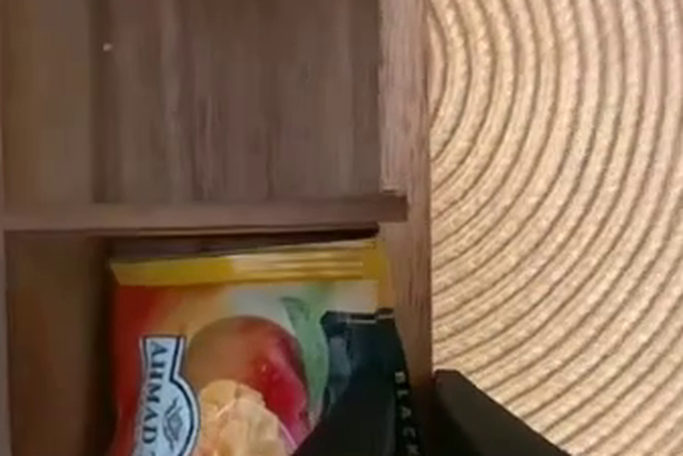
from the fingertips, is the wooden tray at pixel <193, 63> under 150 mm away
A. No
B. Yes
B
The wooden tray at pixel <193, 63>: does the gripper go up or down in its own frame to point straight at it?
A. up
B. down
A
